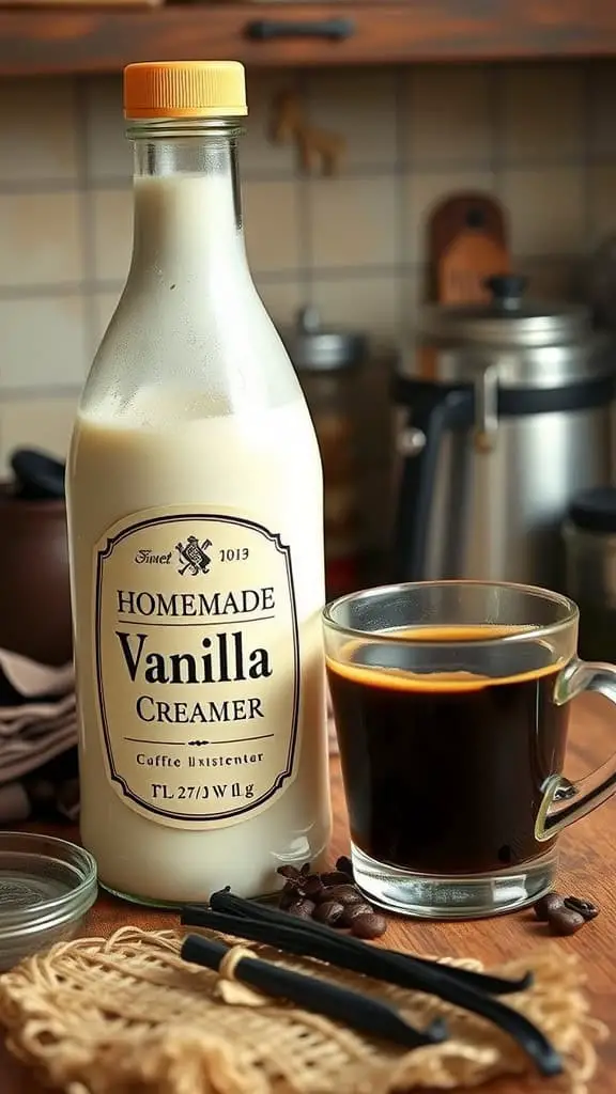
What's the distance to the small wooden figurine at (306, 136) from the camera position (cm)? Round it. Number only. 138
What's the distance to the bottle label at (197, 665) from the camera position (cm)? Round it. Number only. 80
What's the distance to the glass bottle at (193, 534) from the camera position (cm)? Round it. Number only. 79
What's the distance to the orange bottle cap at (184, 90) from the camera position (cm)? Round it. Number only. 77
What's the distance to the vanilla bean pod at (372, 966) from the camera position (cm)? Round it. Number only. 74
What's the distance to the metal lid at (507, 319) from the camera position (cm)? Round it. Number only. 124
